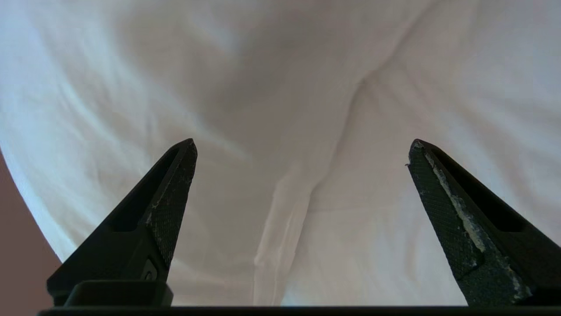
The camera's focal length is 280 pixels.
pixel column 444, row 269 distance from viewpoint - 20.6 cm.
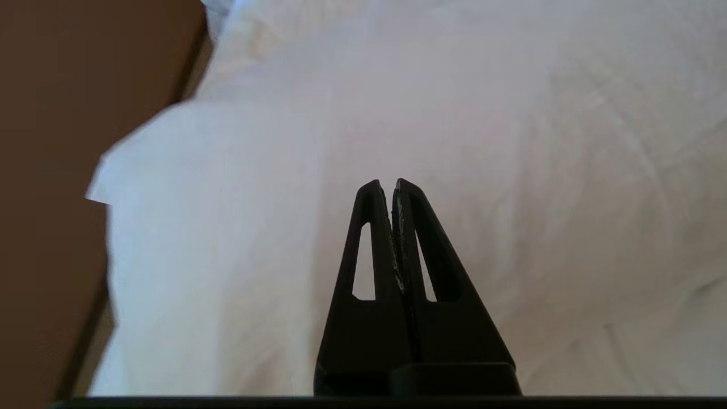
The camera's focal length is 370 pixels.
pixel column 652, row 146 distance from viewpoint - 20.1 cm.
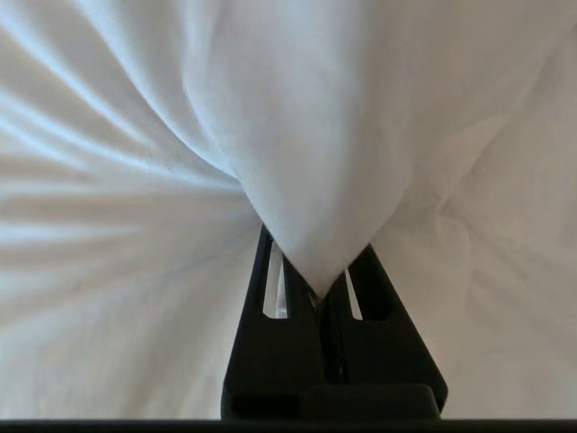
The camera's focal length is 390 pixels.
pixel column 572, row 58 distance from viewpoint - 16.4 cm.
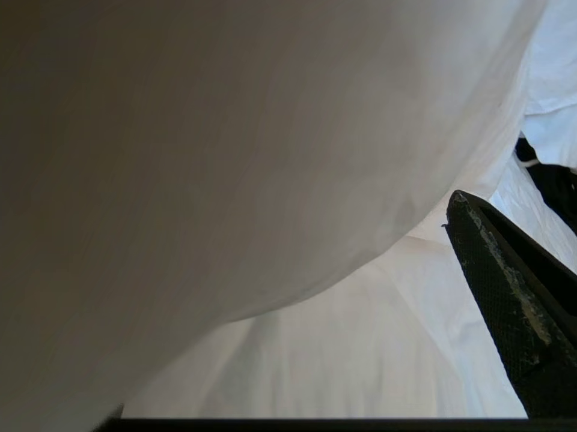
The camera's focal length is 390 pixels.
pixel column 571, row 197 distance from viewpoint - 87.9 cm.
